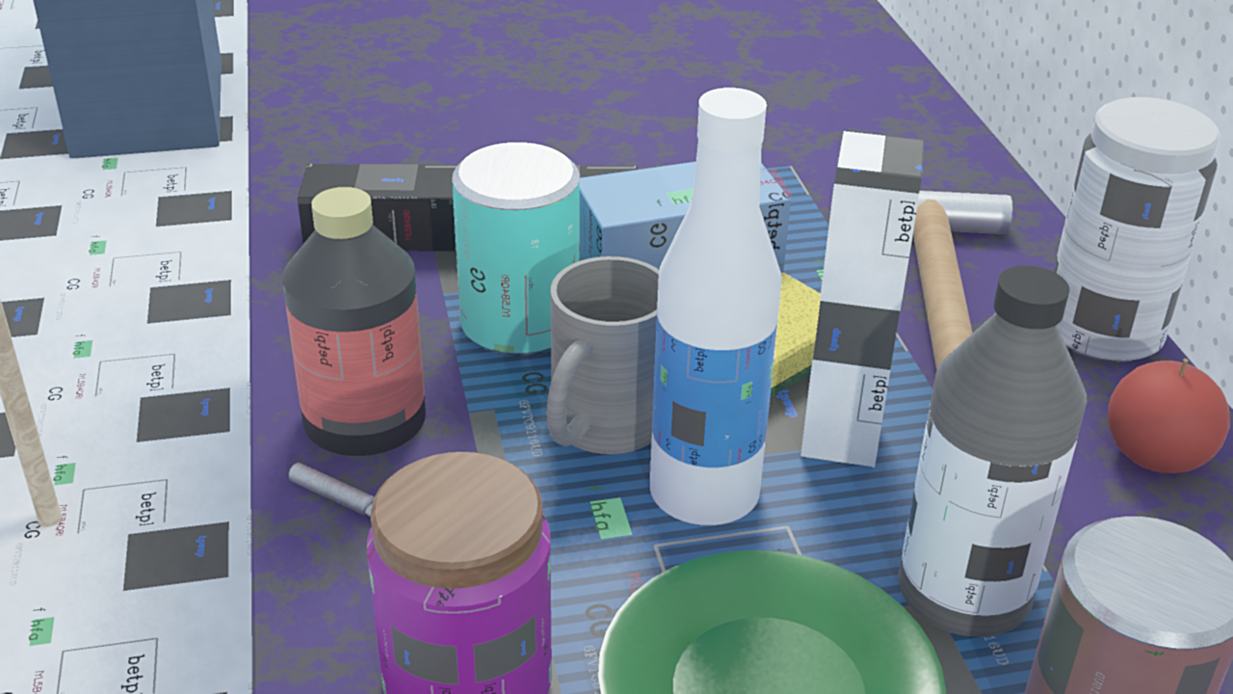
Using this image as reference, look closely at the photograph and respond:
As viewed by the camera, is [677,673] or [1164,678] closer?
[1164,678]

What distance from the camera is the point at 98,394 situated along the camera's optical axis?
196.5 centimetres

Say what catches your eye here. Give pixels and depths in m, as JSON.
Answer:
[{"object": "jar", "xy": [1133, 225], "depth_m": 0.827}, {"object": "bottle", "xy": [717, 326], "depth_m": 0.689}]

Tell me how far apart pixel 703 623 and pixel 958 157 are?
52.6cm

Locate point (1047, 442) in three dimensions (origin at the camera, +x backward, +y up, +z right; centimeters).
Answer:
(-63.5, -4.2, 18.9)

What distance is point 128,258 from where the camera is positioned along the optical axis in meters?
2.235

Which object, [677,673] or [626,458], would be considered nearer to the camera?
[677,673]

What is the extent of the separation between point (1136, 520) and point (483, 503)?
0.906 feet

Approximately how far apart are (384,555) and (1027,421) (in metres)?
0.281

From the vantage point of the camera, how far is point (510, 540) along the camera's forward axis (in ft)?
1.946

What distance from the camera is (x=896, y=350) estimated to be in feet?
2.934

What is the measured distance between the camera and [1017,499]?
2.142 ft

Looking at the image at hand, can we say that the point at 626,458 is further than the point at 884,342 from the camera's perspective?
Yes

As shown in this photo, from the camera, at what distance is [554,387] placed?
75.1cm

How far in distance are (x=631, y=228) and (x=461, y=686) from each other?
34.6 centimetres

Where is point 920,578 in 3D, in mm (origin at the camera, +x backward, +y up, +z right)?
(-706, -113, 148)

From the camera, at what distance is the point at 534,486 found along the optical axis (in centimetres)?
62.0

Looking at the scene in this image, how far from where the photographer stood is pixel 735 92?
662 mm
